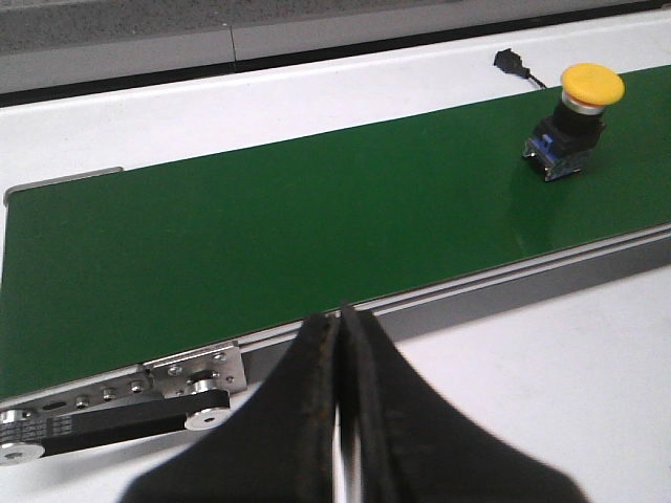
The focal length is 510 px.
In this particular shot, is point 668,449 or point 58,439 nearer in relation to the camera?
point 58,439

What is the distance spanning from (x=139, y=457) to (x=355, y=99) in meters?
0.372

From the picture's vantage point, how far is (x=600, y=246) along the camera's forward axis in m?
0.345

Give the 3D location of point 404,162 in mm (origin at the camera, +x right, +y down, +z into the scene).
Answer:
(50, -48, 378)

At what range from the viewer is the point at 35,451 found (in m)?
0.265

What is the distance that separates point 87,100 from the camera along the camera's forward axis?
512 mm

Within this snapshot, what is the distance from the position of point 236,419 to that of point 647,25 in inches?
28.76

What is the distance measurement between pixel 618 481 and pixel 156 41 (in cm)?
51.7

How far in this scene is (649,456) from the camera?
1.066ft

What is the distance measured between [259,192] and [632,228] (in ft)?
0.830

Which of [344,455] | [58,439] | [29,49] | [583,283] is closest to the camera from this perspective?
[344,455]

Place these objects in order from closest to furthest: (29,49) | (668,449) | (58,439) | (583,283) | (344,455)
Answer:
(344,455) → (58,439) → (668,449) → (583,283) → (29,49)

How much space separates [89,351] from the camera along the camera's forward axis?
0.285 meters

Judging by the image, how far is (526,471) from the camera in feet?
0.197

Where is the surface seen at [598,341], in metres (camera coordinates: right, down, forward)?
(0.188, 0.081, 0.371)

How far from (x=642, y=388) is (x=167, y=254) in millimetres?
328

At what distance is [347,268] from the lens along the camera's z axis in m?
0.322

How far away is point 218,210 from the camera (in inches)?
13.70

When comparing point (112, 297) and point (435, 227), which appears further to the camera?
point (435, 227)

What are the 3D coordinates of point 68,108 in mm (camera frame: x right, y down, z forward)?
(-260, -116, 504)

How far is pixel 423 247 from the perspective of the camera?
1.090 ft

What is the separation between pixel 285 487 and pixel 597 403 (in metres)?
0.350
